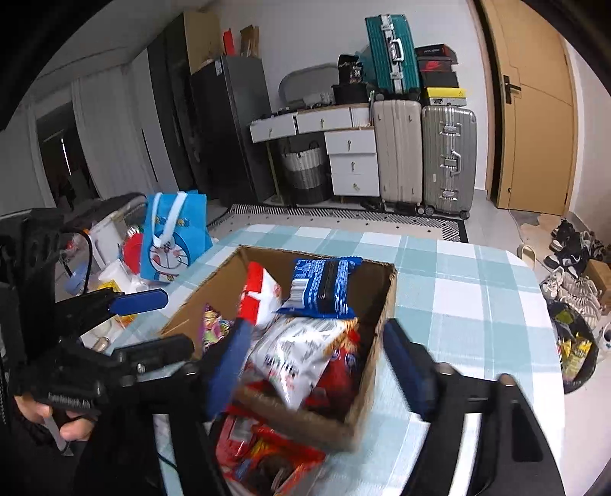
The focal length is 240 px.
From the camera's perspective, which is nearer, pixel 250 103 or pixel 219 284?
pixel 219 284

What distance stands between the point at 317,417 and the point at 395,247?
0.388 metres

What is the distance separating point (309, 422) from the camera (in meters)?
0.123

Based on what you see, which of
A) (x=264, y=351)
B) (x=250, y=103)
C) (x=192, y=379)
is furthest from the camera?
(x=250, y=103)

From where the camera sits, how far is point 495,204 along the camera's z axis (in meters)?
1.611

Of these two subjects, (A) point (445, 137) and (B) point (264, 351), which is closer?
(B) point (264, 351)

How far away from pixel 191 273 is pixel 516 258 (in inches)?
29.18

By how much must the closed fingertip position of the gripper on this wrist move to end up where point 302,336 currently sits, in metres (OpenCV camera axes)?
(-0.012, 0.019, 0.045)

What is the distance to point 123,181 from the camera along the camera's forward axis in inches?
95.07

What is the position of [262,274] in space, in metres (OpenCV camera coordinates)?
(-0.060, 0.012, 0.254)

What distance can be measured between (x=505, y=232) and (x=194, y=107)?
120.66 inches

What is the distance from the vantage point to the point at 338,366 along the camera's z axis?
190mm

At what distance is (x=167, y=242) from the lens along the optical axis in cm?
55.3

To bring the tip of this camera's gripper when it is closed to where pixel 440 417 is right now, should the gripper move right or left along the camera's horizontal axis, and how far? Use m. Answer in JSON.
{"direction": "right", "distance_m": 0.035}

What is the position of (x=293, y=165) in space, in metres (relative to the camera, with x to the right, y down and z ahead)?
(-0.194, -0.826, 1.849)

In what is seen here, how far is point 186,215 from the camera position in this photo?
543 millimetres

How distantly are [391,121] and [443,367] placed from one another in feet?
5.394

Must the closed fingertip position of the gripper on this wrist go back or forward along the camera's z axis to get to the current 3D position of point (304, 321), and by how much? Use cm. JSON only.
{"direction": "forward", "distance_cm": 5.8}

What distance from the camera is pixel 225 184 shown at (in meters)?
2.269

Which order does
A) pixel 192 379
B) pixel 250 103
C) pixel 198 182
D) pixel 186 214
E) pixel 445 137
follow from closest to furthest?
pixel 192 379, pixel 186 214, pixel 445 137, pixel 250 103, pixel 198 182

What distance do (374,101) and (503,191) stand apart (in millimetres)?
1298

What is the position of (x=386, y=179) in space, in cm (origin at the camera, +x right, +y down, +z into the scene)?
(51.0, -62.1, 159.6)

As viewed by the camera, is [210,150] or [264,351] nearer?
[264,351]

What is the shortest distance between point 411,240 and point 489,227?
139.2cm

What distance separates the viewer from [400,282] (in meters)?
0.371

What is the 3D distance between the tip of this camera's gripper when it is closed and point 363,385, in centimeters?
5.2

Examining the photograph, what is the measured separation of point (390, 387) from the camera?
0.232 meters
